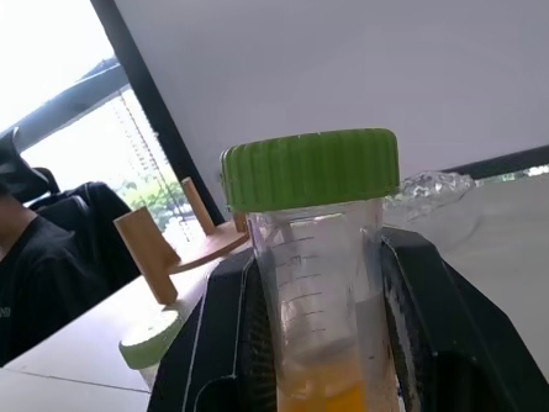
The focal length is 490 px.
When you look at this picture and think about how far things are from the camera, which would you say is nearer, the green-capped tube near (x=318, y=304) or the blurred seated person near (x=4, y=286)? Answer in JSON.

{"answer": "green-capped tube"}

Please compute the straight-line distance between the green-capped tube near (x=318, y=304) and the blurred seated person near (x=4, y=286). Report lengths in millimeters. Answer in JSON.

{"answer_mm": 1134}

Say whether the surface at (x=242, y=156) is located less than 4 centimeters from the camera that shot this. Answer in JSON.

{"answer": false}

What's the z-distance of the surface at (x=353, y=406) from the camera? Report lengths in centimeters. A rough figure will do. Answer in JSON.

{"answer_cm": 9}

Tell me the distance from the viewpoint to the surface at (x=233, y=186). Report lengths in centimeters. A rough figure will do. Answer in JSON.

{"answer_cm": 8}

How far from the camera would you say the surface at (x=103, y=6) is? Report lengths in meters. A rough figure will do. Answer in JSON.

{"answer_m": 1.07}

